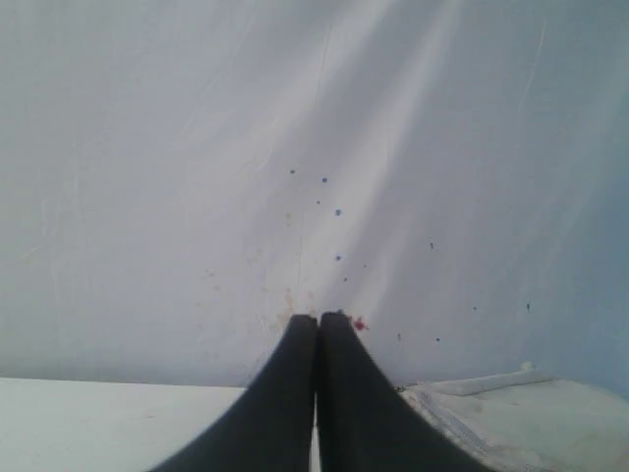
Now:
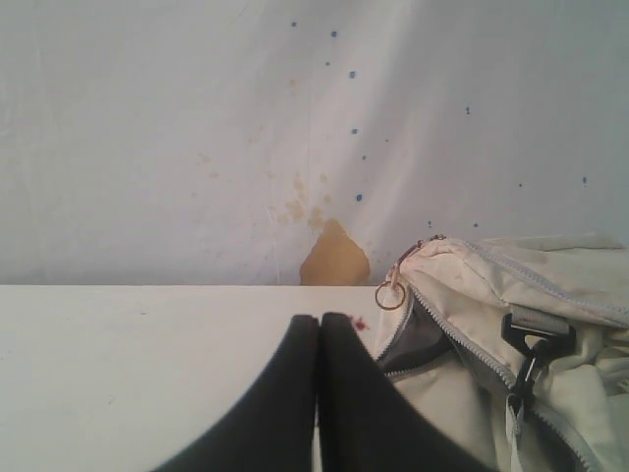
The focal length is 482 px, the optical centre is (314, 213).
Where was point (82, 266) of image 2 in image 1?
[92, 363]
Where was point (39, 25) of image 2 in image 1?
[77, 164]
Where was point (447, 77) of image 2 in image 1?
[415, 219]
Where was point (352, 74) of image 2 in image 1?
[338, 211]
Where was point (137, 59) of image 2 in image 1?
[158, 194]
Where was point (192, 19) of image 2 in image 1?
[207, 165]
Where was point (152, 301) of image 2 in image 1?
[157, 403]
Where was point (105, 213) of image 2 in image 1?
[118, 318]
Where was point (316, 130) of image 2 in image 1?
[306, 255]
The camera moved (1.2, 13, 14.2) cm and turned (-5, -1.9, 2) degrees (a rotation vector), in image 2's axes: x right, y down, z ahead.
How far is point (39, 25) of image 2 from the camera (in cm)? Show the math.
Match in image 1: (77, 164)
Lens distortion: small
Corrected for the turn = (77, 164) rotated by (5, 1.9, -2) degrees = (92, 130)
Shift in y = 130 - 25 = 105 px
Pixels from centre = 130 - 213 = -83 px
Depth = (focal length · move down - pixels from centre · move ahead) / shift = (482 · 13 - (-83) · 14.2) / 105 = (6266 - (-1178.6)) / 105 = 7444.6 / 105 = 70.9 cm
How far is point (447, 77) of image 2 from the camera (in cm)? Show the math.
Match in image 1: (415, 219)
Lens distortion: small
Corrected for the turn = (415, 219) rotated by (5, 1.9, -2) degrees = (432, 173)
Shift in y = 173 - 77 = 96 px
Pixels from centre = 173 - 213 = -40 px
Depth = (focal length · move down - pixels from centre · move ahead) / shift = (482 · 13 - (-40) · 14.2) / 96 = (6266 - (-568)) / 96 = 6834 / 96 = 71.2 cm
